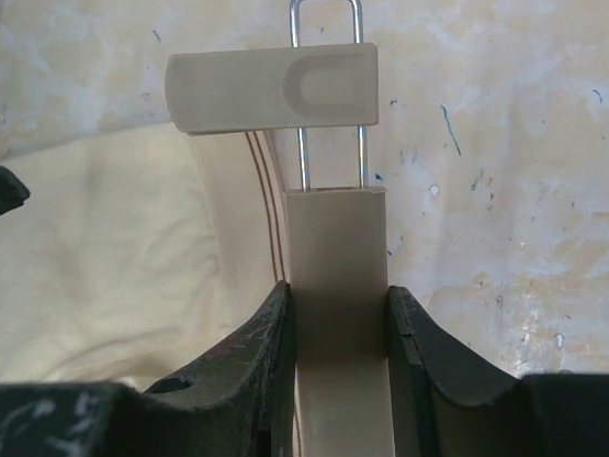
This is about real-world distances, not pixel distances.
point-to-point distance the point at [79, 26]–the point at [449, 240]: 0.214 metres
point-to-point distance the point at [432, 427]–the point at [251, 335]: 0.051 metres
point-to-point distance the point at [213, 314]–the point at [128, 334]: 0.043 metres
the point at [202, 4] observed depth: 0.241 metres
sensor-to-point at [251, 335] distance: 0.102 metres
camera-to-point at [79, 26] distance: 0.256 metres
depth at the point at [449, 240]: 0.205 metres
